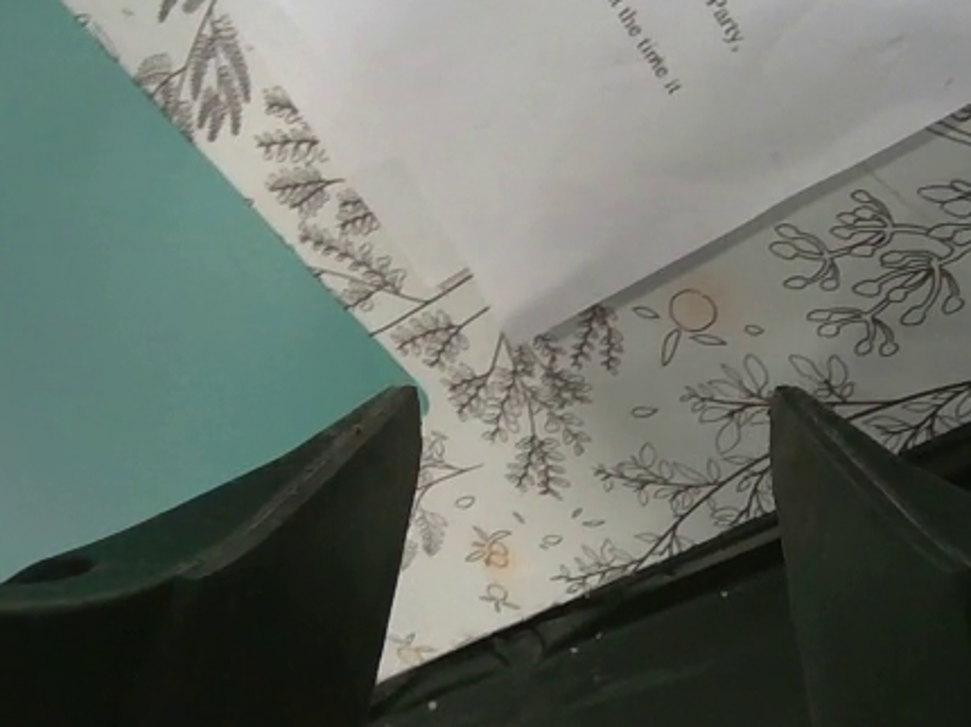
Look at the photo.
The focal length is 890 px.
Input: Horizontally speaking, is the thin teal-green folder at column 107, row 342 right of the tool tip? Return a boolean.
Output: false
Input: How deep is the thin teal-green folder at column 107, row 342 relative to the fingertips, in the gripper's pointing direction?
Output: 2.4 in or so.
